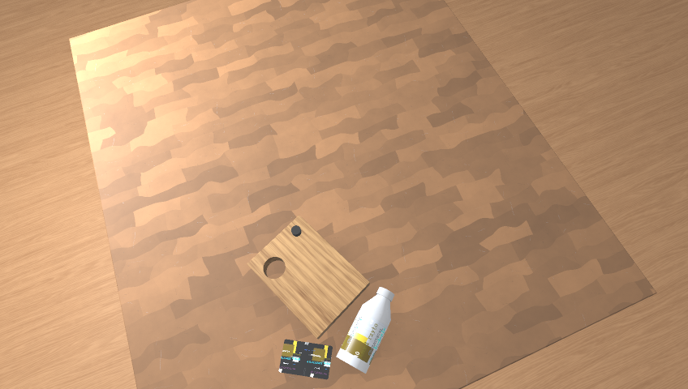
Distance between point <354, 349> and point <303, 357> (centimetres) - 10.4 cm
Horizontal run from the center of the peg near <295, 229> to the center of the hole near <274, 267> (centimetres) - 7.7 cm
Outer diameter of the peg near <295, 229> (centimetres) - 1.8 cm
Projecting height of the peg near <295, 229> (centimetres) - 1.3 cm
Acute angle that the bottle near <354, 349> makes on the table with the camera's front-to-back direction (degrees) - 32 degrees
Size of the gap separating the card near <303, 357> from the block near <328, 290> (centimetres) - 0.7 cm
